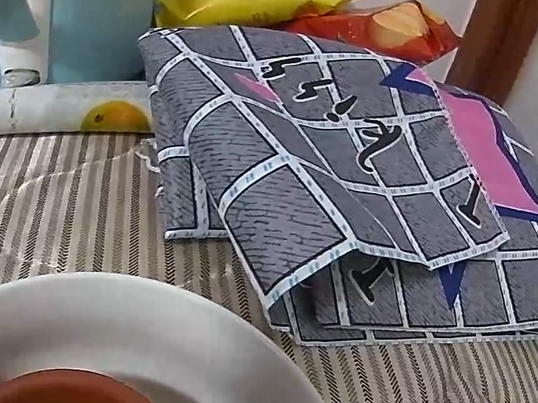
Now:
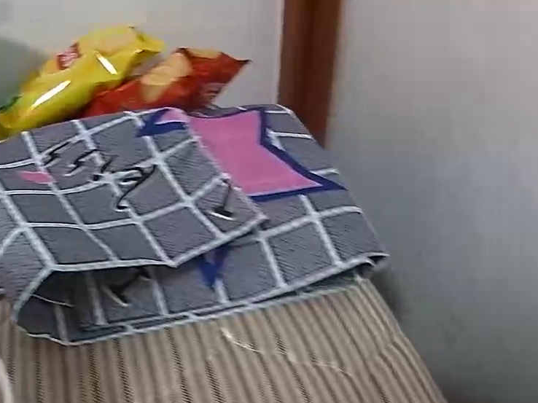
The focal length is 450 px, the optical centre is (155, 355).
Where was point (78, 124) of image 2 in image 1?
[307, 41]
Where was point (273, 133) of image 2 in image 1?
[506, 137]
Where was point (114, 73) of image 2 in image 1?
out of view
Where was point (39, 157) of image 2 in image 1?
[257, 64]
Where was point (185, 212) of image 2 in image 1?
[433, 200]
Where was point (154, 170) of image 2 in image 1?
[398, 133]
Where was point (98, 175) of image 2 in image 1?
[334, 114]
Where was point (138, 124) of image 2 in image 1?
[383, 69]
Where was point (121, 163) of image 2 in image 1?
[361, 110]
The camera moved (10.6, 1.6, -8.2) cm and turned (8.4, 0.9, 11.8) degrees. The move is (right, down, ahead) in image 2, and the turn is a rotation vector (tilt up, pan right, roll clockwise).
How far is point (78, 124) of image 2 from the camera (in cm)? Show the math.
Same point in image 1: (307, 41)
Lens distortion: too large to triangulate
Depth by eye ≈ 30.3 cm
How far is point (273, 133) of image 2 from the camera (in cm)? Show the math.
Same point in image 1: (506, 137)
Lens distortion: too large to triangulate
Depth by eye ≈ 30.9 cm
